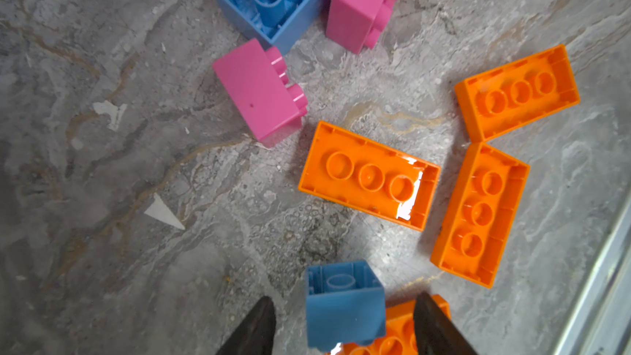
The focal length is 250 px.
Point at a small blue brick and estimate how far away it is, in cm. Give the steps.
Location: (344, 316)
Edges: (306, 311), (385, 301)
Size in the image = √((385 - 306)² + (311 - 301)²) = 80 px
True size ≈ 3.1 cm
Depth = focal length · true size / size in the image = 250 · 3.1 / 80 = 9.7 cm
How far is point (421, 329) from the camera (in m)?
0.087
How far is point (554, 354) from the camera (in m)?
0.148
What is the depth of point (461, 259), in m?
0.131
